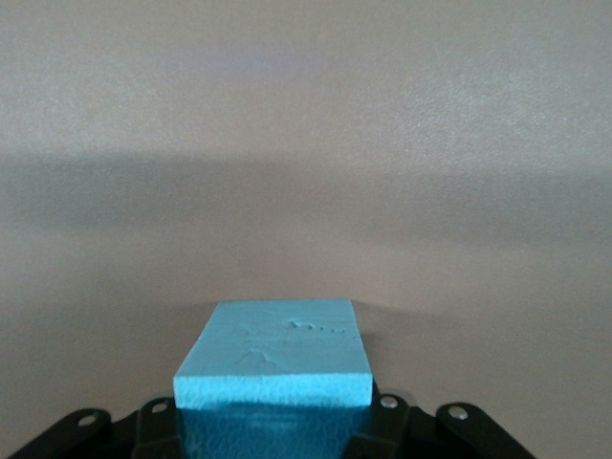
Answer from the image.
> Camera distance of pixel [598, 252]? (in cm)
approximately 16 cm
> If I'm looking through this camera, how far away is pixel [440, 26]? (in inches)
approximately 6 in
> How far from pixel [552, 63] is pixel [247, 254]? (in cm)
approximately 15 cm
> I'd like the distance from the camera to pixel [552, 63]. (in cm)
approximately 15 cm
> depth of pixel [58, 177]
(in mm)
approximately 158 mm
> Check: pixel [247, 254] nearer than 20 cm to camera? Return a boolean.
true
